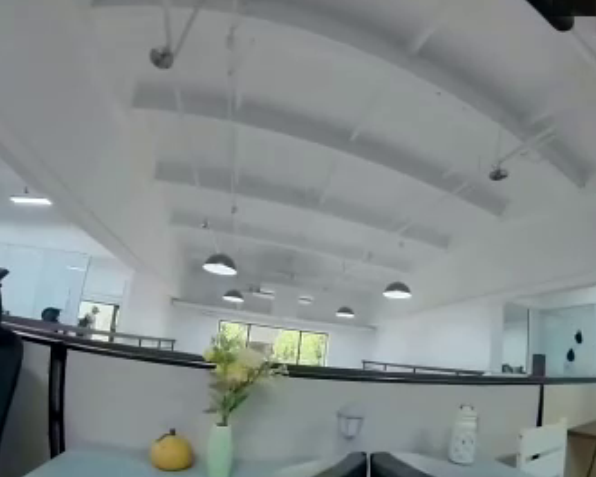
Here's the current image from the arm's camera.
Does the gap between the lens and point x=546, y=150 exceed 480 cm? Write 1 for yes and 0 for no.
0
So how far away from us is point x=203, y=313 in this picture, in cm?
Roughly 567 cm from the viewpoint.
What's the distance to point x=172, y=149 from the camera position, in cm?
Estimated at 410 cm.
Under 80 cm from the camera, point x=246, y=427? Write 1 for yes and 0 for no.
1
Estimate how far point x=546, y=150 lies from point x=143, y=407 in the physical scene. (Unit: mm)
Best guess: 3956 mm.
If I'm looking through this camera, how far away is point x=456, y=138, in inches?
About 119 in.
